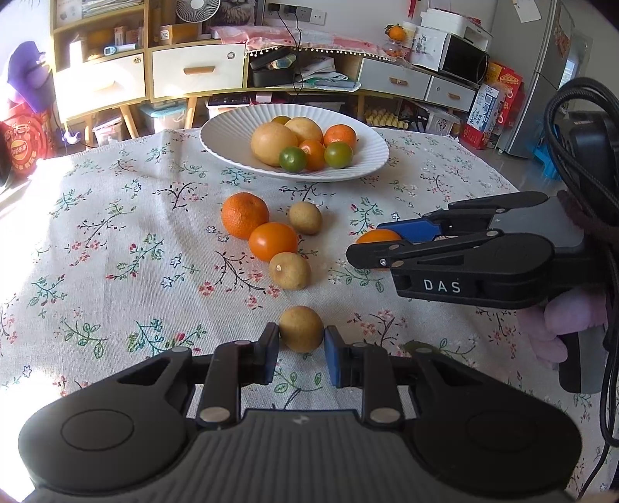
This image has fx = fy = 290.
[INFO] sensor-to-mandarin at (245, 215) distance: 20.5 cm.
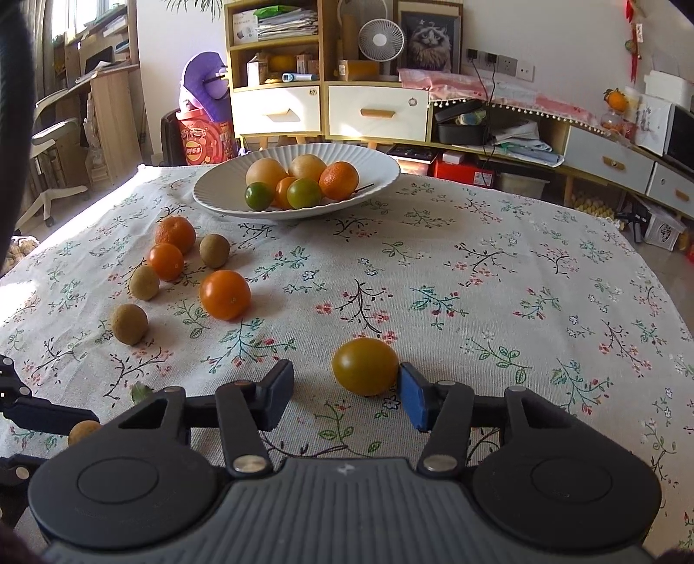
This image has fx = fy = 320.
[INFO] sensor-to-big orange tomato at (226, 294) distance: 18.5 cm.
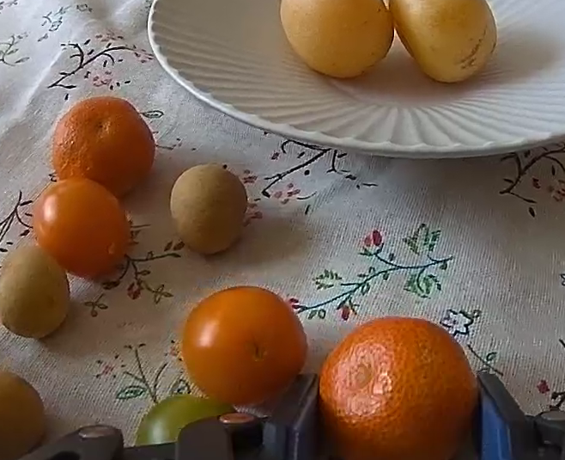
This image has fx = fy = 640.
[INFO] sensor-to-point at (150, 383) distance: 17.5 cm.
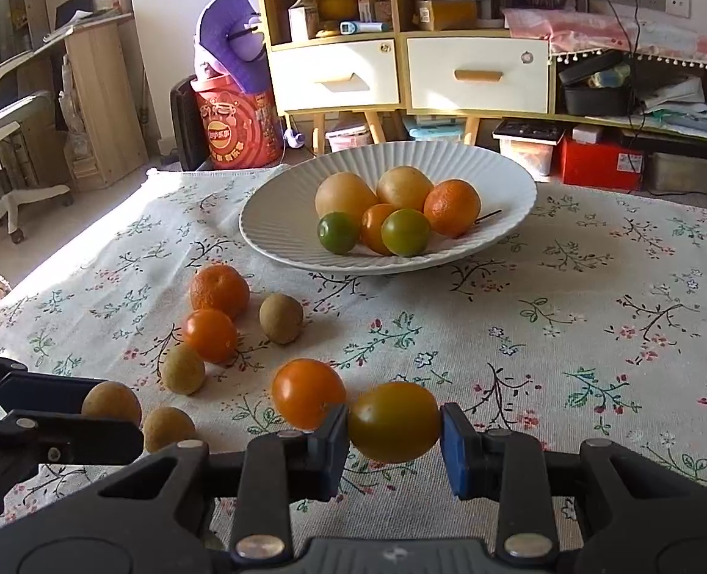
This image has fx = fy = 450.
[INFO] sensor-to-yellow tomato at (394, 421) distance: 13.1 cm.
